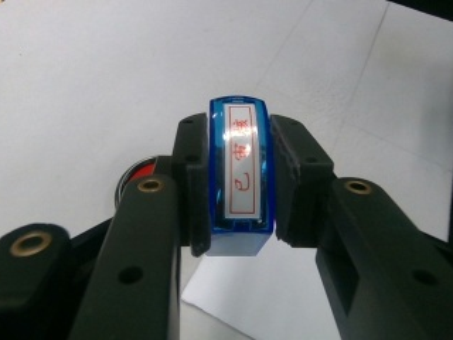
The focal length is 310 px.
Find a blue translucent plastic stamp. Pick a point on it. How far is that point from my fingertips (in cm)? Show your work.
Where the fingertips would meet: at (230, 156), depth: about 10.8 cm
Blue translucent plastic stamp: at (239, 173), depth: about 10.3 cm
Forward = object depth - fingertip depth = 10.3 - 10.8 = -0.5 cm
Right of the fingertips: about 0.3 cm
Down from the fingertips: about 0.6 cm
Distance = sqrt(forward^2 + right^2 + down^2) = sqrt((-0.5)^2 + 0.3^2 + 0.6^2) = 0.8 cm
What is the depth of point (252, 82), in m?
0.31
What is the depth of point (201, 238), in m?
0.10
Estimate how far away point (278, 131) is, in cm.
10.4
